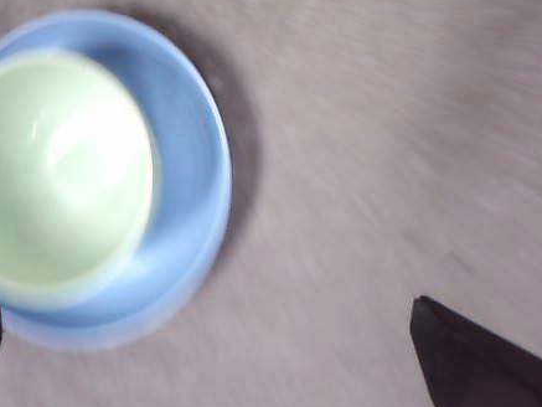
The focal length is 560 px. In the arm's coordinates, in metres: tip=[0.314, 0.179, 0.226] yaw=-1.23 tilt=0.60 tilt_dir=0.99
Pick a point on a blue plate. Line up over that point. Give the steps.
Blue plate: pixel (166, 269)
Going straight down, the gripper lands at: (341, 270)
Offset right in the picture: about -0.098 m
Offset up in the picture: about -0.004 m
Picture right, in the arm's axes = (cos(yaw), sin(yaw)) = (cos(-1.23), sin(-1.23)) = (0.334, -0.942)
Picture up, in the arm's axes = (-sin(yaw), cos(yaw)) = (0.942, 0.334)
Move = offset right * picture right + offset up * picture up = -0.098 * (0.334, -0.942) + (-0.004) * (0.942, 0.334) = (-0.037, 0.091) m
Goal = tip + move = (0.314, 0.179) + (-0.037, 0.091) = (0.277, 0.270) m
Distance to move = sqrt((-0.037)^2 + 0.091^2) = 0.098 m
Lined up to begin with (within 0.02 m)? 0.098 >= 0.02, so no
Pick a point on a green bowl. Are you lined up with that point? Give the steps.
Green bowl: pixel (45, 165)
Going straight down, the gripper lands at: (341, 270)
Offset right in the picture: about -0.176 m
Offset up in the picture: about 0.059 m
Picture right, in the arm's axes = (cos(yaw), sin(yaw)) = (cos(-1.23), sin(-1.23)) = (0.334, -0.942)
Picture up, in the arm's axes = (-sin(yaw), cos(yaw)) = (0.942, 0.334)
Move = offset right * picture right + offset up * picture up = -0.176 * (0.334, -0.942) + 0.059 * (0.942, 0.334) = (-0.003, 0.185) m
Goal = tip + move = (0.314, 0.179) + (-0.003, 0.185) = (0.311, 0.364) m
Distance to move = sqrt((-0.003)^2 + 0.185^2) = 0.185 m
Lined up (within 0.02 m)? 0.185 >= 0.02, so no
